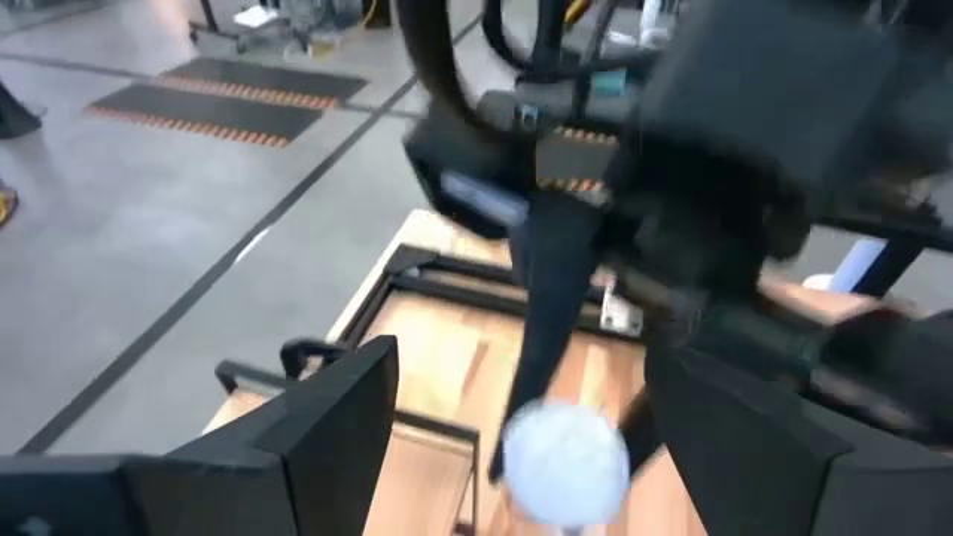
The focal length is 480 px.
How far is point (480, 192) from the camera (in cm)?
16.8
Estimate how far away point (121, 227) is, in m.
2.087
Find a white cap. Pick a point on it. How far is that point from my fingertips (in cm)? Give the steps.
Where the fingertips would meet: pixel (525, 356), depth: about 11.0 cm
White cap: pixel (563, 457), depth: about 9.9 cm
Ahead = object depth - fingertip depth = 9.9 - 11.0 = -1.1 cm
Right of the fingertips: about 0.7 cm
Down from the fingertips: about 1.9 cm
Total distance = sqrt(ahead^2 + right^2 + down^2) = sqrt((-1.1)^2 + 0.7^2 + 1.9^2) = 2.3 cm
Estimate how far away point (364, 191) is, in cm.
231.5
